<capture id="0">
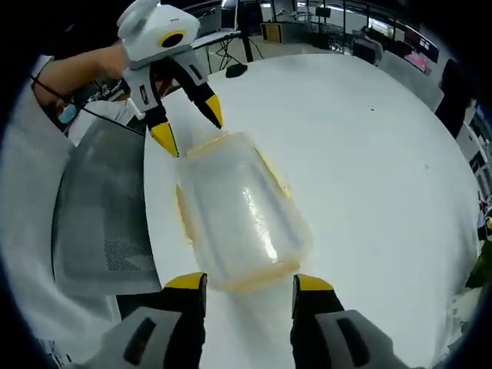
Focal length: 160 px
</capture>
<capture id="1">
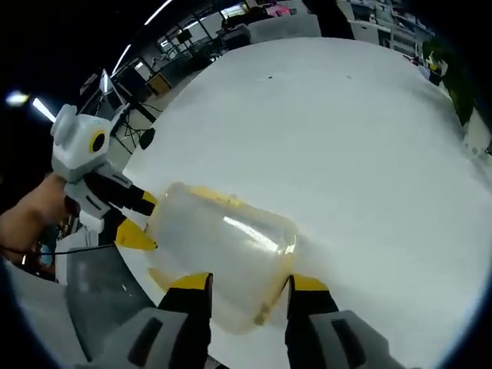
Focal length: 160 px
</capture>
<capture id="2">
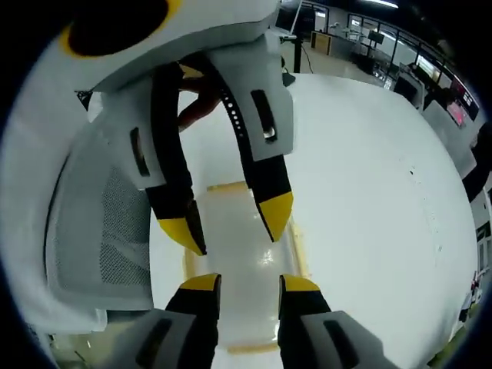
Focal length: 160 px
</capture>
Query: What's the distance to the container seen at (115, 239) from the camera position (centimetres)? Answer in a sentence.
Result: The camera is 19.6 centimetres from the container seen at (115, 239).
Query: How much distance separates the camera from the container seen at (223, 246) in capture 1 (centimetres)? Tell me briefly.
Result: Depth: 18.4 centimetres.
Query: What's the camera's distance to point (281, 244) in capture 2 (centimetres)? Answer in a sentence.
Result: I'd say 21.5 centimetres.
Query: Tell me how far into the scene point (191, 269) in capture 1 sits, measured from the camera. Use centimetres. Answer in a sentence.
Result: The camera is 18.8 centimetres from point (191, 269) in capture 1.
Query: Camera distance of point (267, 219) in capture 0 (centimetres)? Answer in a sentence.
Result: I'd say 22.0 centimetres.
